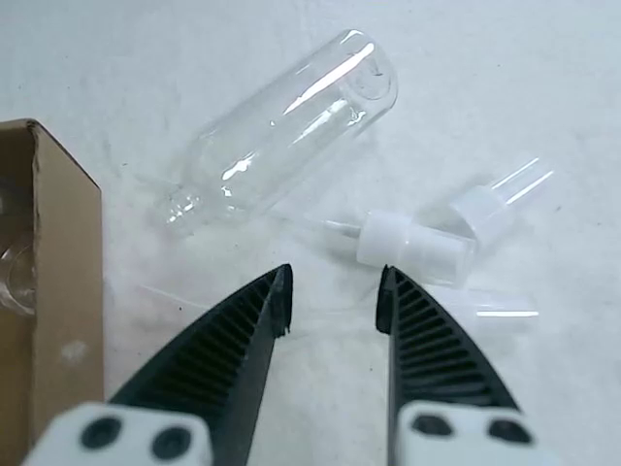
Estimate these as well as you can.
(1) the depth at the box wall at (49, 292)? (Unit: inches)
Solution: Maybe 5.6 inches.
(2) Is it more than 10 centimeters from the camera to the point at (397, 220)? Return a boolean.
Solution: True
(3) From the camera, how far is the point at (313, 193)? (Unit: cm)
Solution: That's 20.5 centimeters.
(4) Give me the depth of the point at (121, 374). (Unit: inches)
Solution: About 7.0 inches from the camera.
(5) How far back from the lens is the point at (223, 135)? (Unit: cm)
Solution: Estimated at 21.8 centimeters.
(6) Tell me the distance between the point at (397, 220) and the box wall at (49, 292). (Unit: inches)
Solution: Just about 5.0 inches.
